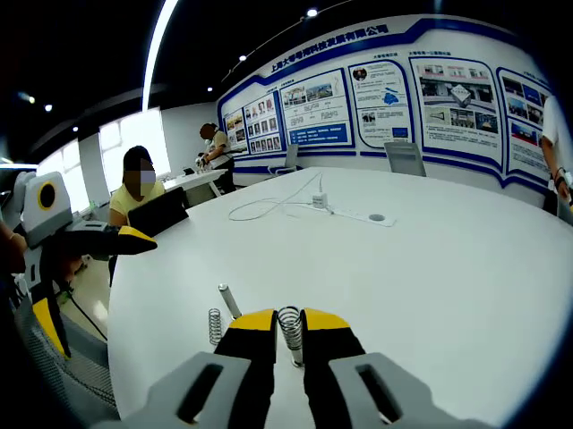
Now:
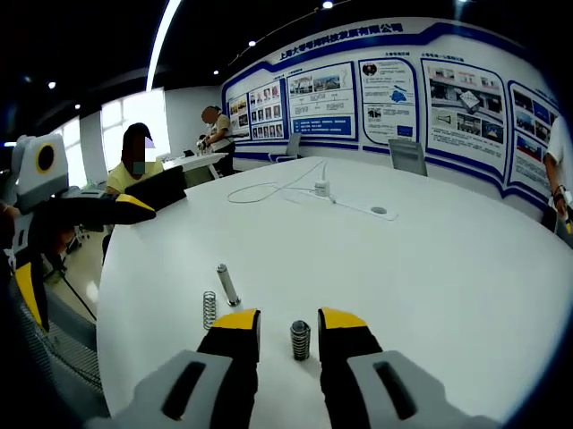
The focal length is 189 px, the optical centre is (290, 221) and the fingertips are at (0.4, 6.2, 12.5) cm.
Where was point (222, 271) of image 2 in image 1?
[224, 290]
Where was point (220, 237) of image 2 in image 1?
[222, 256]
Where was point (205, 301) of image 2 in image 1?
[210, 318]
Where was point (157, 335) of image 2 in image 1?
[166, 352]
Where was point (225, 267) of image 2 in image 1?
[226, 286]
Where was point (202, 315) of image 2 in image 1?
[208, 331]
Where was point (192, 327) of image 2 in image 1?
[199, 343]
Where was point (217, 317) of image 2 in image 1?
[222, 333]
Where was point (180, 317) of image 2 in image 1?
[187, 334]
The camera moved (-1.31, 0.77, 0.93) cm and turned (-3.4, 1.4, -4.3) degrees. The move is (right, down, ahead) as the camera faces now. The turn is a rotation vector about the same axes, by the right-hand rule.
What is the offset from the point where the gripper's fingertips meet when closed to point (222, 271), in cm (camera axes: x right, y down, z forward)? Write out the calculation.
In image 1: (224, 290)
Lens distortion: small
Corrected for the turn = (224, 290) rotated by (3.4, -1.4, 4.3) degrees = (216, 273)
Disparity in x = 216 − 222 = -6 px, too small to triangulate
Depth ≈ 18.1 cm
Right of the camera ≈ -7.0 cm
Down from the camera ≈ 5.2 cm
Offset = (right, down, depth) − fingertips = (-7.0, 5.2, 18.1) − (0.4, 6.2, 12.5) = (-7.4, -1.0, 5.6) cm
Between the fingers? no
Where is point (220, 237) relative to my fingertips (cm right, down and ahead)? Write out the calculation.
In image 1: (222, 256)
Lens distortion: small
Corrected for the turn = (222, 256) rotated by (3.4, -1.4, 4.3) degrees = (215, 239)
Disparity in x = 215 − 220 = -5 px, too small to triangulate
Depth ≈ 35.2 cm
Right of the camera ≈ -13.6 cm
Down from the camera ≈ 3.1 cm
Offset = (right, down, depth) − fingertips = (-13.6, 3.1, 35.2) − (0.4, 6.2, 12.5) = (-14.0, -3.1, 22.7) cm
Between the fingers? no
